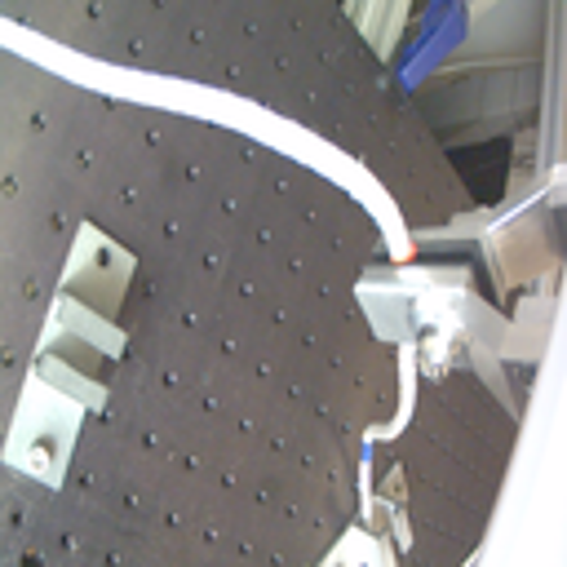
**Point to the perforated board.**
223,334

**Estimate how far pixel 183,197 lies from pixel 347,99 in the physical scene. Give it in inches.**
5.1

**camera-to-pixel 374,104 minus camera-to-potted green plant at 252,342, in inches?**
not in view

